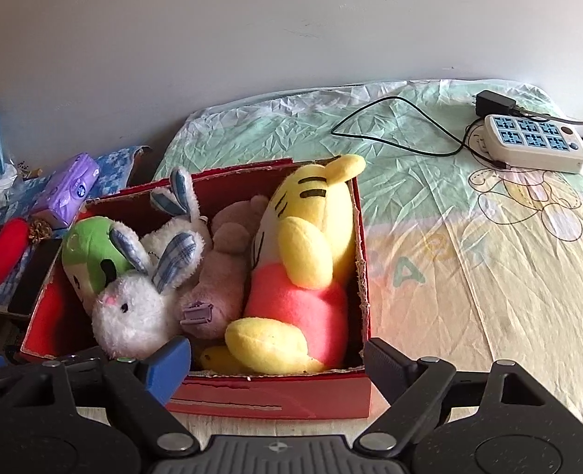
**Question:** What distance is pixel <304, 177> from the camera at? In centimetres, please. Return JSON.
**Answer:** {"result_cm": 24.2}

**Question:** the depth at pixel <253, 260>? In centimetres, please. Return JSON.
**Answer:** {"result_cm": 26.3}

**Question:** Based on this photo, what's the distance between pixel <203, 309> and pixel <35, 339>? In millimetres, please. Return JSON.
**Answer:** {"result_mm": 185}

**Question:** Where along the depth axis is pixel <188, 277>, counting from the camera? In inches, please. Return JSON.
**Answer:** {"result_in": 10.1}

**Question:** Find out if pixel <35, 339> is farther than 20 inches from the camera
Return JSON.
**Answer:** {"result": false}

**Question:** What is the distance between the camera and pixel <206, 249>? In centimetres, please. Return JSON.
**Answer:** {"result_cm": 29.4}

